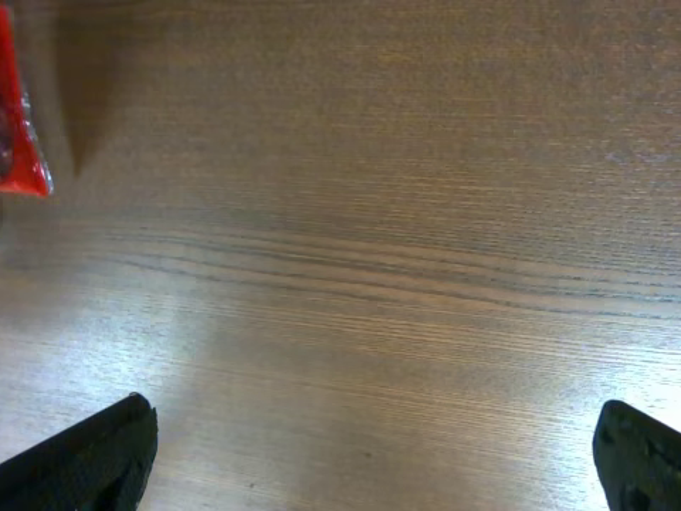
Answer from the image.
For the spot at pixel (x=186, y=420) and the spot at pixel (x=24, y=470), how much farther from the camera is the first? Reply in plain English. The spot at pixel (x=186, y=420) sits deeper in the scene than the spot at pixel (x=24, y=470), by 0.29 m.
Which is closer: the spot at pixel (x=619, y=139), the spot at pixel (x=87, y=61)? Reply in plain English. Between the spot at pixel (x=619, y=139) and the spot at pixel (x=87, y=61), the one closer to the camera is the spot at pixel (x=619, y=139).
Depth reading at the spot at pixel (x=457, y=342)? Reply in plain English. In this image, the depth of the spot at pixel (x=457, y=342) is roughly 0.28 m.
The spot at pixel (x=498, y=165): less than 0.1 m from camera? Nope.
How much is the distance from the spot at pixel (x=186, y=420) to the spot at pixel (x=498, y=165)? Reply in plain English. The segment joining the spot at pixel (x=186, y=420) and the spot at pixel (x=498, y=165) has a length of 0.29 m.
